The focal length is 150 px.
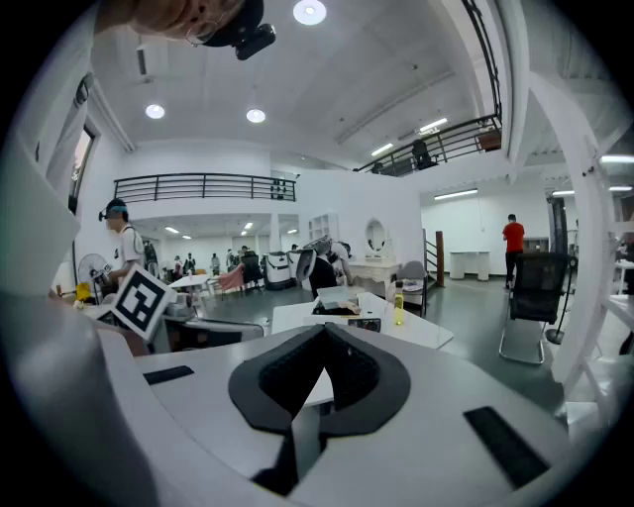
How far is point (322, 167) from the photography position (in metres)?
6.802

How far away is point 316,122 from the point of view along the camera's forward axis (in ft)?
15.442

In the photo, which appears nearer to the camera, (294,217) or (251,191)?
(251,191)

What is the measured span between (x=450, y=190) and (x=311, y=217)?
407.4 cm

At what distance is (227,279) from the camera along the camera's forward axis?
11.029ft

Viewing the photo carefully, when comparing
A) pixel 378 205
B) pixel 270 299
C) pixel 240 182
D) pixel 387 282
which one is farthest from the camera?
pixel 240 182

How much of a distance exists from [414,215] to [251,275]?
4144mm

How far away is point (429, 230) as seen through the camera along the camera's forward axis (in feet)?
13.440

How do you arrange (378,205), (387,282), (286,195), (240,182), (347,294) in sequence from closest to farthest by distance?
(347,294) < (387,282) < (378,205) < (240,182) < (286,195)

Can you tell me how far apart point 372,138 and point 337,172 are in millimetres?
4785

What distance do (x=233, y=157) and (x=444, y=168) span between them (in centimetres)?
622.1

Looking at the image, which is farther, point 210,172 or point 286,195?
point 286,195

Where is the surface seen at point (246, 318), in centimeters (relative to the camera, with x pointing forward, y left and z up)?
(244.6, 142.1, -122.0)

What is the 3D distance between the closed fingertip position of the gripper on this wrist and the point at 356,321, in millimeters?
557

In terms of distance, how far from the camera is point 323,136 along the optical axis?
5.608m

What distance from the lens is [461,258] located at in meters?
3.192

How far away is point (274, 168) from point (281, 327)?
685.4 centimetres

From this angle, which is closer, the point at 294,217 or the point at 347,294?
the point at 347,294

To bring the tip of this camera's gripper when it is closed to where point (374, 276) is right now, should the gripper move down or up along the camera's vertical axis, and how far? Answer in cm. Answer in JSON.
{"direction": "down", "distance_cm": 33.9}

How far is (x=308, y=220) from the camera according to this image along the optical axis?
175.04 inches

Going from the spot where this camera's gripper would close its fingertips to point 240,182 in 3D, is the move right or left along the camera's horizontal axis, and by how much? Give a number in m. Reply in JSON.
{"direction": "left", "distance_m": 2.700}

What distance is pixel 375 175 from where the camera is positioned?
2.599 m

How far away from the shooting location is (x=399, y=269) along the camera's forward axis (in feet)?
7.466

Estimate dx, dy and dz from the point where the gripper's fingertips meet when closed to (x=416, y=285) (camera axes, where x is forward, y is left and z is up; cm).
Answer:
(176.5, -131.3, -41.5)

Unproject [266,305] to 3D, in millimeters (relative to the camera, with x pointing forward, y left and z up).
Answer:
(3061, 1234, -1169)

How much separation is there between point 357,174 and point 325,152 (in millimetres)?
4328

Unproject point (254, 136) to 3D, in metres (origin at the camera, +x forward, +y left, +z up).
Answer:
(4.249, 2.464, 4.148)
